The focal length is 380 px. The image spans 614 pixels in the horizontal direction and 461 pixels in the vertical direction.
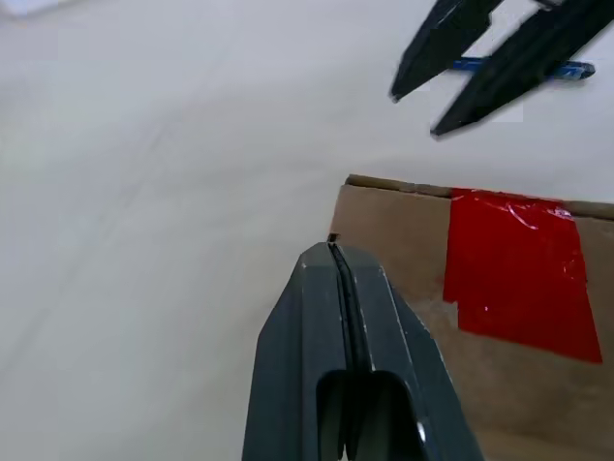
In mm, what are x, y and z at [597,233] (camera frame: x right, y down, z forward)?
(102, 1, 132)

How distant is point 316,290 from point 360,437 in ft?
0.084

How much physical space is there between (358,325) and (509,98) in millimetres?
111

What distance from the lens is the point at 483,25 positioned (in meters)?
0.156

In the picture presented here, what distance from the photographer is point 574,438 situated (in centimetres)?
10.0

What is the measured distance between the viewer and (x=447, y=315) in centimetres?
12.5

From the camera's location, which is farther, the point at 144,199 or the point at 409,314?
the point at 144,199

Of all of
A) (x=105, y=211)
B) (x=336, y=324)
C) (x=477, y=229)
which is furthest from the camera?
(x=105, y=211)

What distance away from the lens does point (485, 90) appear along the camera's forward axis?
132mm

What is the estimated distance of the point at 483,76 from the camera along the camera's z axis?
0.433 feet

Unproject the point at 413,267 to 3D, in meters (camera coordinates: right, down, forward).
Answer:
(0.038, 0.013, 0.137)

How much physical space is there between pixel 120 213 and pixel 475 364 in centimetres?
23.7

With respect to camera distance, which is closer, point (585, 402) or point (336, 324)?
point (336, 324)

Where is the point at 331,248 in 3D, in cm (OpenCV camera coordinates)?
(0.6, 0.4, 8.7)

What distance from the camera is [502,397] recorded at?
0.357ft

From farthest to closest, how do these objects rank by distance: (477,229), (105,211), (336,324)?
(105,211), (477,229), (336,324)

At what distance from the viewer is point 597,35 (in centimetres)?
12.0

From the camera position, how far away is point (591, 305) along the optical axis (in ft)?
0.394

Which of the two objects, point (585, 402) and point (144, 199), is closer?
point (585, 402)

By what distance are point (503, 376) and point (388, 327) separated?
0.240 feet

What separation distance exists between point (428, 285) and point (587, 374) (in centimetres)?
5.1

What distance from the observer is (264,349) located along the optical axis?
63 mm

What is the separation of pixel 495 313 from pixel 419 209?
46 millimetres
